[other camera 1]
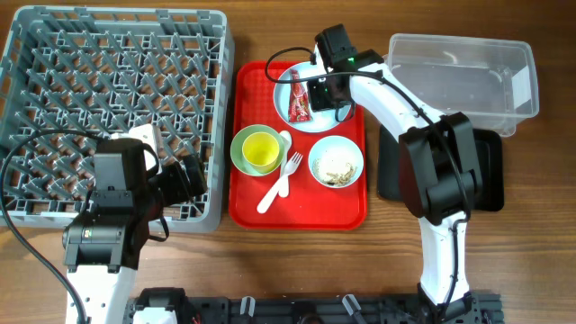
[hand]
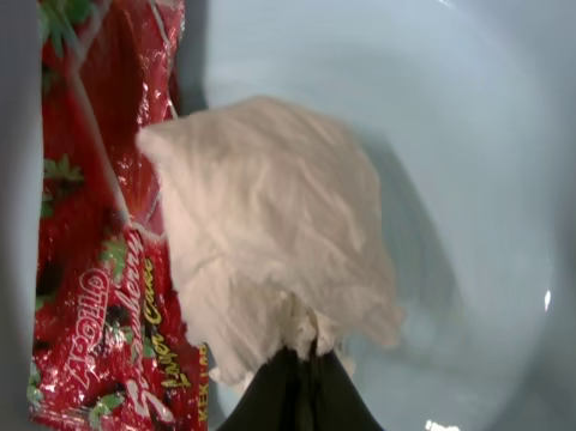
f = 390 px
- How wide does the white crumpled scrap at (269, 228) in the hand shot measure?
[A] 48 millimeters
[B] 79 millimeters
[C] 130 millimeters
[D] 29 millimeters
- A
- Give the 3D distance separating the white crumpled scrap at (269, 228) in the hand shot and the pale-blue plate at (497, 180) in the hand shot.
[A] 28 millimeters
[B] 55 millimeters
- B
